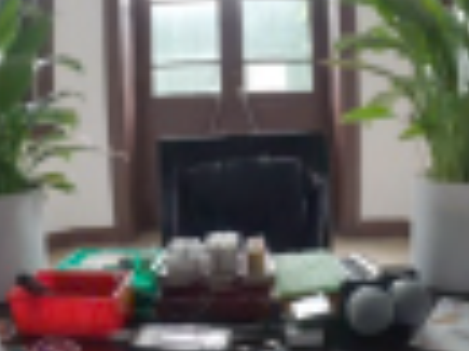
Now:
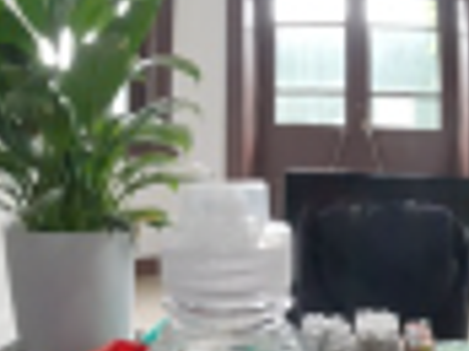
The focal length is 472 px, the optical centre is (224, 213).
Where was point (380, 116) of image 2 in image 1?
[254, 82]
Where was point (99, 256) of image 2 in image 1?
[19, 212]
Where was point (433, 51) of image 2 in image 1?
[304, 18]
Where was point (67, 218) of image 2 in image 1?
out of view
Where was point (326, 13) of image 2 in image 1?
out of view
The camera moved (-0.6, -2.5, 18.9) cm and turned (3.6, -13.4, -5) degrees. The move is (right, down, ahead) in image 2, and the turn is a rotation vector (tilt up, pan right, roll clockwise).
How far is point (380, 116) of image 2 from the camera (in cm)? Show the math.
Same point in image 1: (254, 82)
Lens distortion: too large to triangulate
Estimated depth ≈ 333.5 cm
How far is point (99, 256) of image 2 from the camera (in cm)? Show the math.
Same point in image 1: (19, 212)
Lens distortion: too large to triangulate
Estimated depth ≈ 48.5 cm
